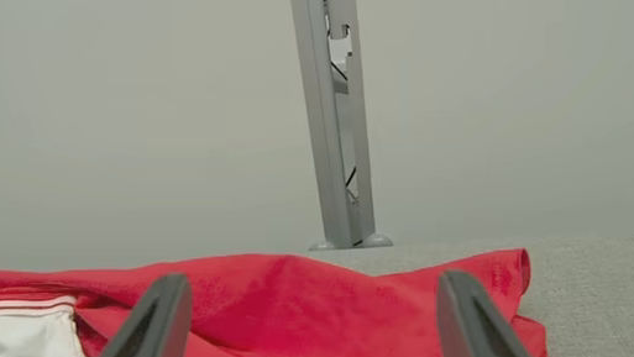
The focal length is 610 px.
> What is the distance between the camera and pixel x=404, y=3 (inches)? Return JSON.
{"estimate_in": 26.3}
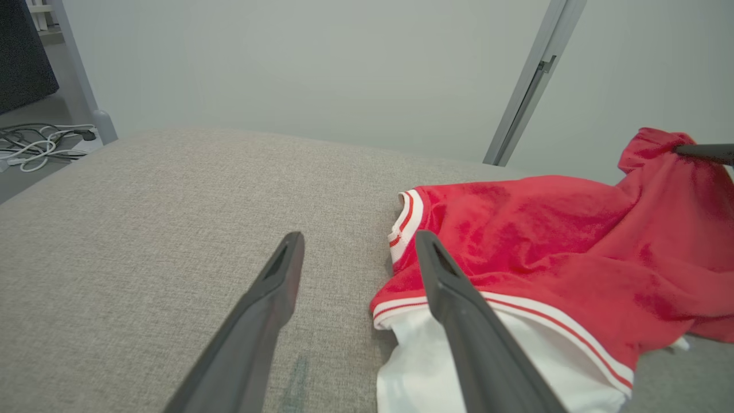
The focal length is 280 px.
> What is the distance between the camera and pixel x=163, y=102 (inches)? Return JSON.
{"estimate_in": 25.5}
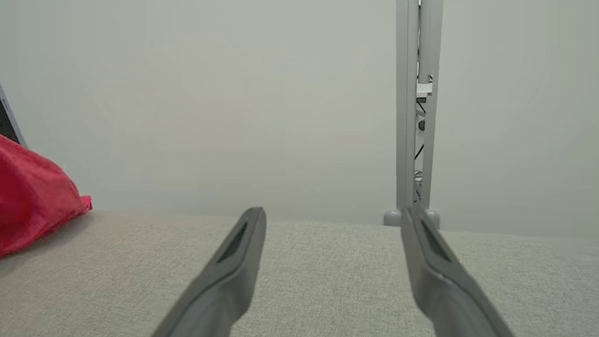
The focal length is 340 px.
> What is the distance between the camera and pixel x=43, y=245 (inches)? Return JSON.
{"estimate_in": 17.3}
